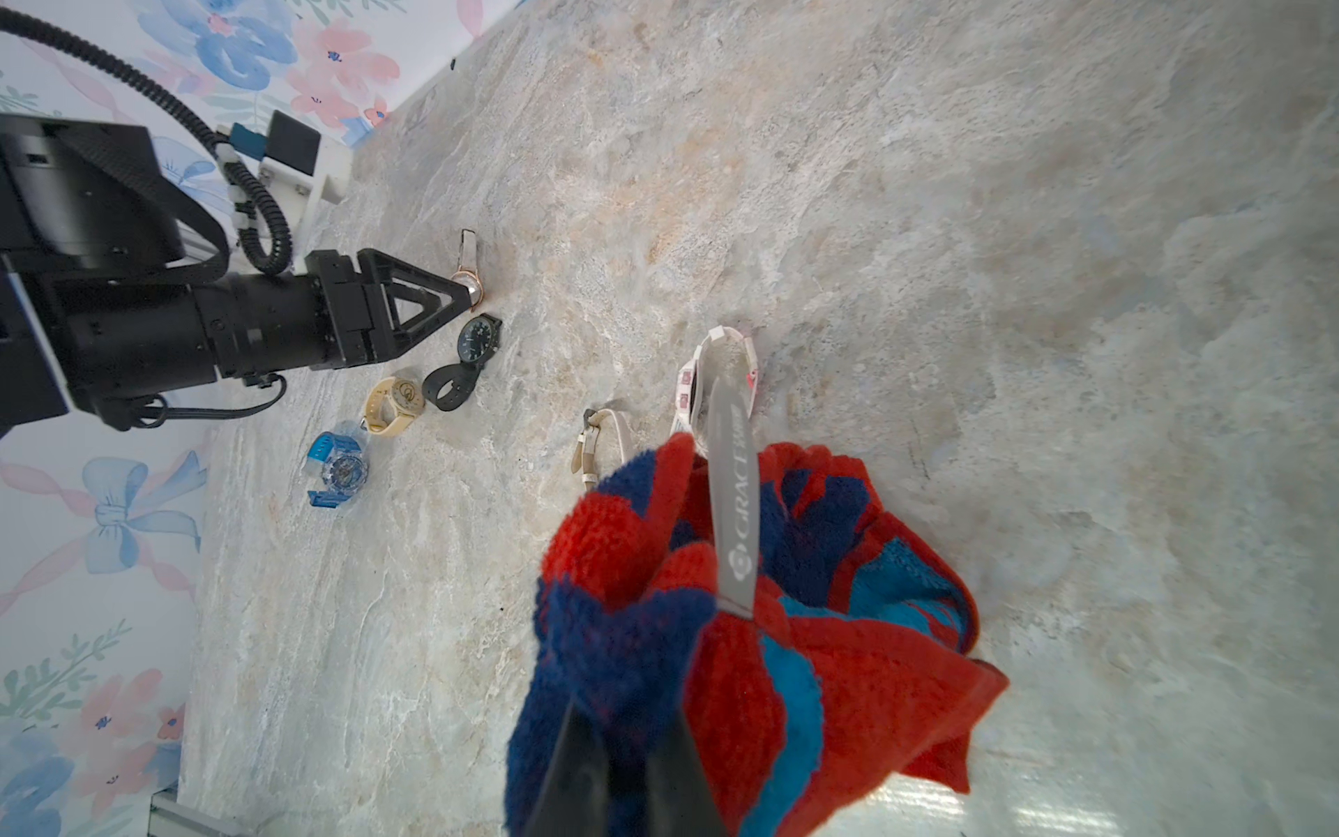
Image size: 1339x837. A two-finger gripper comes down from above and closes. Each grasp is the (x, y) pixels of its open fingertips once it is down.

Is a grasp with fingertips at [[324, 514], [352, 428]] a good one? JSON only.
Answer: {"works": true}

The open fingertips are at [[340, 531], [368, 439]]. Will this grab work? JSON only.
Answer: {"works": false, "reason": "slips"}

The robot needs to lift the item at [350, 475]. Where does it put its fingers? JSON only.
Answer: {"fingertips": [[331, 519], [356, 431]]}

